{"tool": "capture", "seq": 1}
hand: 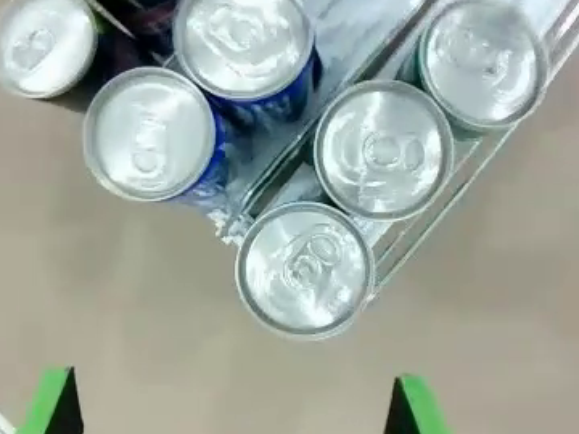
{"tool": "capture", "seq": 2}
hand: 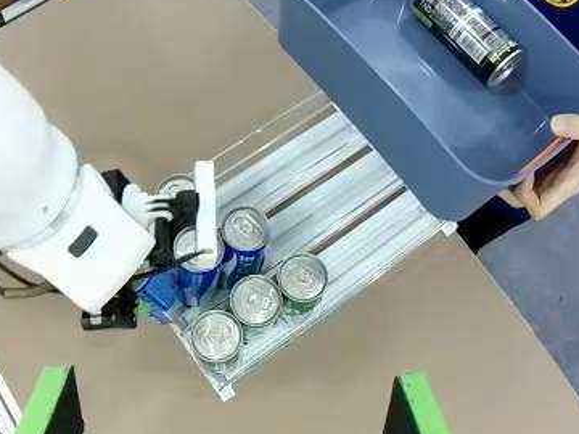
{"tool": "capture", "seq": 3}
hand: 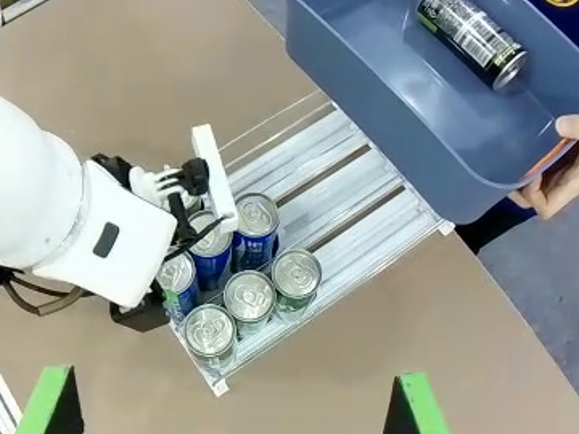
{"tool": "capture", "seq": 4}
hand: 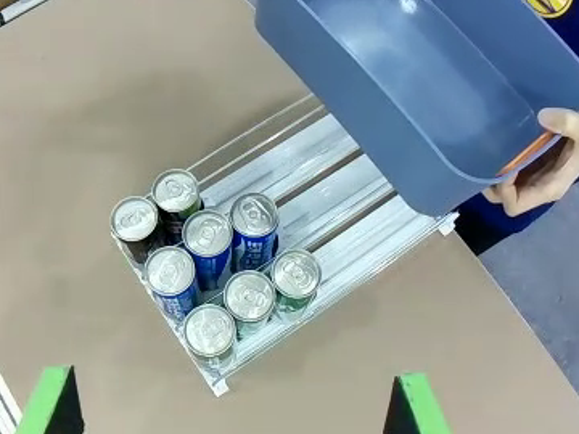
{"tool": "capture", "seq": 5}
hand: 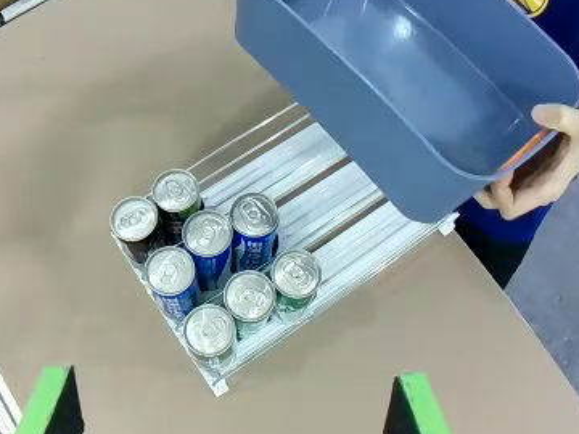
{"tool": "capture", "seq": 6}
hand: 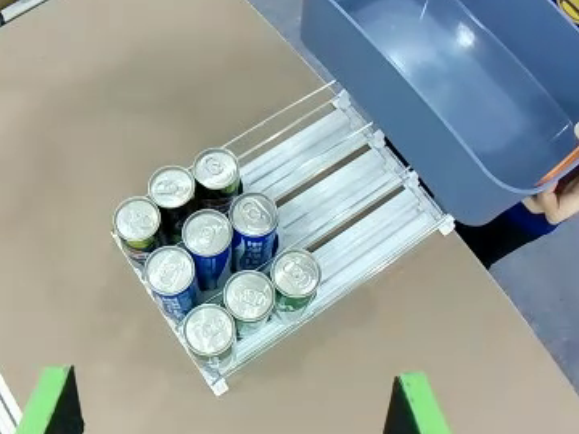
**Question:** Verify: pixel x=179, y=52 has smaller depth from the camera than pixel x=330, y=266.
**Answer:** No

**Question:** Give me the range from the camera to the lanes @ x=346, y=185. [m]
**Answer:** 0.774 meters

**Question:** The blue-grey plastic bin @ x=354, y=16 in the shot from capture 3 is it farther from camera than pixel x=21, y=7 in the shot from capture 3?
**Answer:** No

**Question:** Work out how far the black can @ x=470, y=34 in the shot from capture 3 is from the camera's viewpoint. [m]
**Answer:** 0.535 meters

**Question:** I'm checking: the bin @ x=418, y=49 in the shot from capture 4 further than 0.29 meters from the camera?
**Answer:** Yes

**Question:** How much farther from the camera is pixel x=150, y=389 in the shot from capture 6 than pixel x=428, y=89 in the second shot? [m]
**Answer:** 0.097 meters

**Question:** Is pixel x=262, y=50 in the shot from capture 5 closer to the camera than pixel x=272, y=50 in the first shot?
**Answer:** No

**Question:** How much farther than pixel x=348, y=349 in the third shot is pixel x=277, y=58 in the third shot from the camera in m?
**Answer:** 0.154 meters

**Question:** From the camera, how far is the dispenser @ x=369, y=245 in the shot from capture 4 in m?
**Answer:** 0.746 meters

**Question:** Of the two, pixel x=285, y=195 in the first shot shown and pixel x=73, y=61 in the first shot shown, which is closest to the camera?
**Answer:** Pixel x=73, y=61 in the first shot shown

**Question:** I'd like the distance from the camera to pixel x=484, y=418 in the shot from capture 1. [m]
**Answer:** 0.360 meters

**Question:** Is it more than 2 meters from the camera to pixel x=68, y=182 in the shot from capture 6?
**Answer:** No

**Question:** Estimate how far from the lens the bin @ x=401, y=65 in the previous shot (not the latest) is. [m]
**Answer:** 0.553 meters

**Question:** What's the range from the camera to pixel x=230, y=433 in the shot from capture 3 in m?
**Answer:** 0.649 meters

